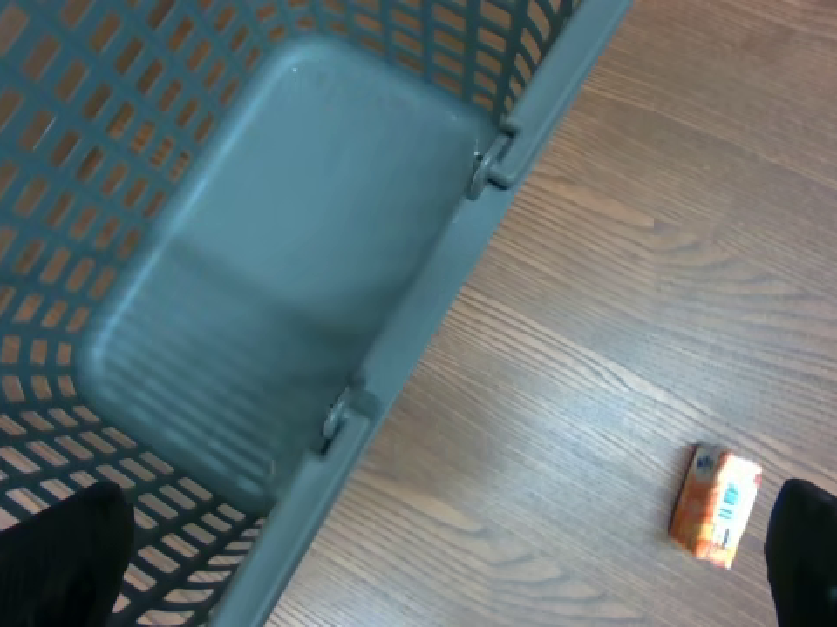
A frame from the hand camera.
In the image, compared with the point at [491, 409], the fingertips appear lower.
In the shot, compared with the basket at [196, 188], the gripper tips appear lower.
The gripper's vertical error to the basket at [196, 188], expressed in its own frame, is 4.0 cm down.
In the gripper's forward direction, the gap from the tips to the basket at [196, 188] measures 39.8 cm.
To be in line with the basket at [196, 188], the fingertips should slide 19.9 cm to the left.
